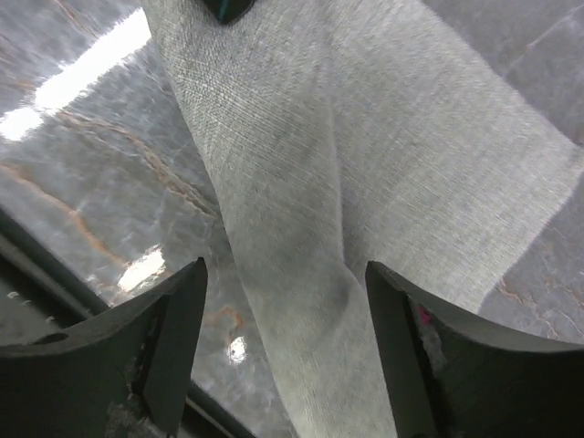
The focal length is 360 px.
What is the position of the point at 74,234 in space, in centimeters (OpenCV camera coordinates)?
(-9.2, 0.6, 15.1)

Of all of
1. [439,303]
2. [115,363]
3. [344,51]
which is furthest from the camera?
[344,51]

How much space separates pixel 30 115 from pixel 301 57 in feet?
0.345

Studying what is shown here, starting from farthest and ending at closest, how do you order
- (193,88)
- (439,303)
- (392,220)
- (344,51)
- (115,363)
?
(392,220) → (344,51) → (193,88) → (439,303) → (115,363)

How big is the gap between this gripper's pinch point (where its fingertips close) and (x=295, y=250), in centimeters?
0.9

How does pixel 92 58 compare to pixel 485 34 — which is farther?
pixel 485 34

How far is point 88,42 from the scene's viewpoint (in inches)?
5.14

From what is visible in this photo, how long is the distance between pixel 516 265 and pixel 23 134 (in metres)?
0.245

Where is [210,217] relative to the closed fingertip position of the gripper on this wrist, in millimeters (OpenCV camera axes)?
(-34, -22, 10)

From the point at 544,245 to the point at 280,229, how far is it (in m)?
0.155

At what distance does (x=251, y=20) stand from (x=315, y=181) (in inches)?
2.38

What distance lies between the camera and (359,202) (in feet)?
0.554

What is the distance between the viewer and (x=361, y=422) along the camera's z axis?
16.6cm

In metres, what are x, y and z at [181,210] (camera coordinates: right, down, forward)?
(-0.048, -0.004, 0.156)

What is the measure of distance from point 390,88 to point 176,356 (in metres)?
0.134

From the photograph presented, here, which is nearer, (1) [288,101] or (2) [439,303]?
(2) [439,303]

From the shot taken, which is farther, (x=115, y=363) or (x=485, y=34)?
(x=485, y=34)

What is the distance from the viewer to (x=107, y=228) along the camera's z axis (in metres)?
0.153

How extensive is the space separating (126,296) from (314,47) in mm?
134

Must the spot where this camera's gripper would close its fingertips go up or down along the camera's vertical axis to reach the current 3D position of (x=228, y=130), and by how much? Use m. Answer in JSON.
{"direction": "up", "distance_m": 0.053}

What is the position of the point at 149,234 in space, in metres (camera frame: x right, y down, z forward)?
(-0.062, 0.007, 0.157)

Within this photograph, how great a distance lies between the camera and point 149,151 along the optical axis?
0.146 meters

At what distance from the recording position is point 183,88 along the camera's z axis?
12.3 cm

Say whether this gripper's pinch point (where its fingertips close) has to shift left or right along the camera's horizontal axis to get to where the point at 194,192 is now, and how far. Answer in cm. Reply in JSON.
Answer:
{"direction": "left", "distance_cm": 3.9}

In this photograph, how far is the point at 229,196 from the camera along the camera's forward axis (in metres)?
0.141

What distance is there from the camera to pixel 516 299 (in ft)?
0.676

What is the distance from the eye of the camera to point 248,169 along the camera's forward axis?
5.38 inches
